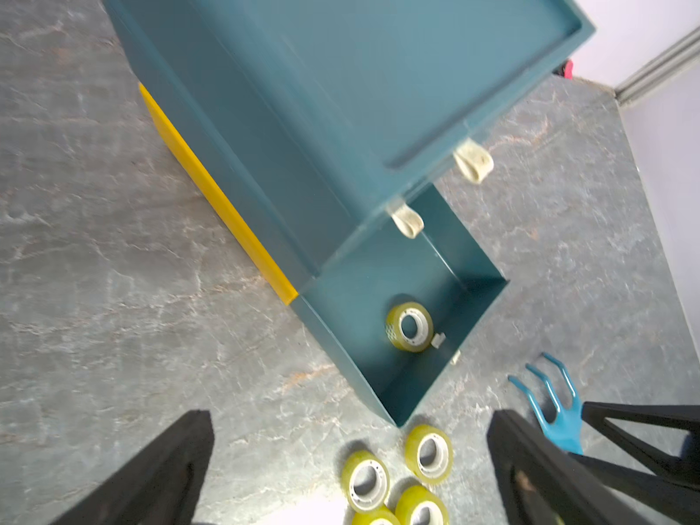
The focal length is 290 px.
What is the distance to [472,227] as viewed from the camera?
0.396 meters

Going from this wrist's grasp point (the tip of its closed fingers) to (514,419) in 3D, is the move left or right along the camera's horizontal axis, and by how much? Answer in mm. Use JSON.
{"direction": "right", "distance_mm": 49}

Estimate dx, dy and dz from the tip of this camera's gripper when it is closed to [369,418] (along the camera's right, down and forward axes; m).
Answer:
(0.021, 0.096, 0.201)

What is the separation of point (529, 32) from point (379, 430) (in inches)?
12.18

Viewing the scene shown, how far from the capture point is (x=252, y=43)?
0.300 feet

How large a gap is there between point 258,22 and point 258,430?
27.7 cm

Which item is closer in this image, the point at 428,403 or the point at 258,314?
the point at 258,314

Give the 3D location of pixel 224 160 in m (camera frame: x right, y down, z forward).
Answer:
(-0.073, -0.055, 0.168)

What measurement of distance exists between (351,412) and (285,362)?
0.081 m

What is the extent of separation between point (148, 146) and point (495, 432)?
13.83 inches

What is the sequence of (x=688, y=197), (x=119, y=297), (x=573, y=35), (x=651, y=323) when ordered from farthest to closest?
(x=688, y=197)
(x=651, y=323)
(x=119, y=297)
(x=573, y=35)

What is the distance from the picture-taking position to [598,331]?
42.5 cm

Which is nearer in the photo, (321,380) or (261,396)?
(261,396)

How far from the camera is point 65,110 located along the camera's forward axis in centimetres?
27.1

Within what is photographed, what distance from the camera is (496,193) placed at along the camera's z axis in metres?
0.424

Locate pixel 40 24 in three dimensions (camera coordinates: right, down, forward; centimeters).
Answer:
(-30.5, -21.9, 28.1)

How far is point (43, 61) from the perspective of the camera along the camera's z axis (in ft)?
0.900

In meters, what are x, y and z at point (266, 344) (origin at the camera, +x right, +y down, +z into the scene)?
(-0.080, 0.073, 0.281)

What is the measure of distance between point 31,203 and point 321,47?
0.302m

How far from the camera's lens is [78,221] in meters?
0.255

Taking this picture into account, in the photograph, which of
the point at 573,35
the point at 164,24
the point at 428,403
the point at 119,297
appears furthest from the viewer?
the point at 428,403

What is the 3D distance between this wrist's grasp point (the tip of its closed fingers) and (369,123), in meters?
0.094

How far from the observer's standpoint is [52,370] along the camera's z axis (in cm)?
22.7

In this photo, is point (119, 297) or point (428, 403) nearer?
point (119, 297)

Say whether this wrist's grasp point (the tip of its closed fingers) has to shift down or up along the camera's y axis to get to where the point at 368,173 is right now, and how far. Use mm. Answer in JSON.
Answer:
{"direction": "up", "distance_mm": 75}

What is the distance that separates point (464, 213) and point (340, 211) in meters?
0.339

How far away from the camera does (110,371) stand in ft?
0.783
